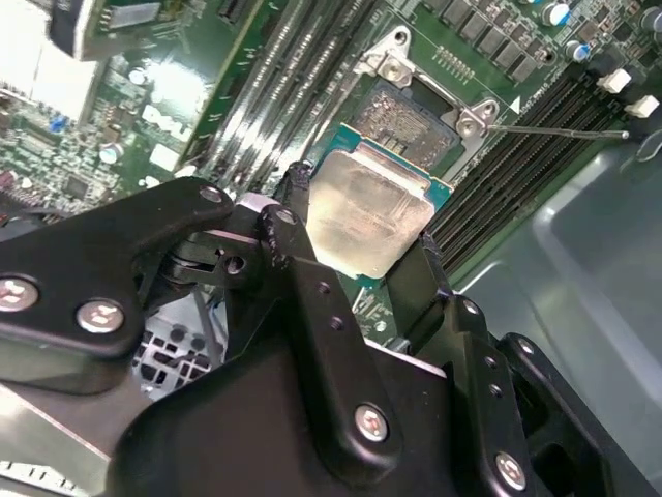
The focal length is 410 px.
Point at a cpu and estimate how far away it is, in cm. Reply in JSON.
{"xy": [378, 206], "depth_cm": 14.0}
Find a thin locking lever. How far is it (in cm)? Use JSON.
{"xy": [564, 130], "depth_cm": 19.9}
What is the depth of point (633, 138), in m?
0.198
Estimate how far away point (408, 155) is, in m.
0.210
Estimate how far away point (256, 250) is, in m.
0.105
